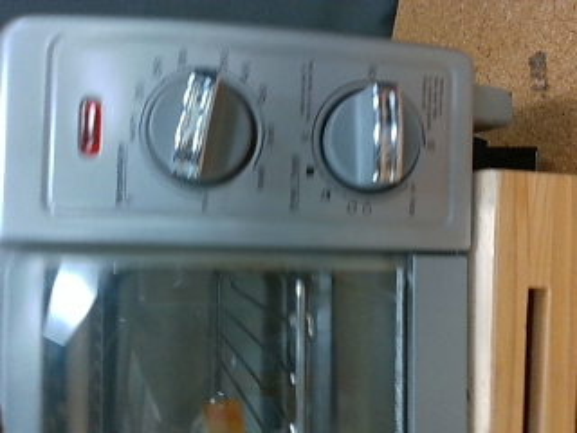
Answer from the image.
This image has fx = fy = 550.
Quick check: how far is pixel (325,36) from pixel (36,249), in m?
approximately 0.128 m
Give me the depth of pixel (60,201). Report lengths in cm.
approximately 19.2 cm
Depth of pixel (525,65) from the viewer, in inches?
approximately 11.7 in
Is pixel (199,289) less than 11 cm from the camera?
no
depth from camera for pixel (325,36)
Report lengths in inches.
approximately 8.0 in
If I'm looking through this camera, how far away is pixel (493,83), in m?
approximately 0.324 m
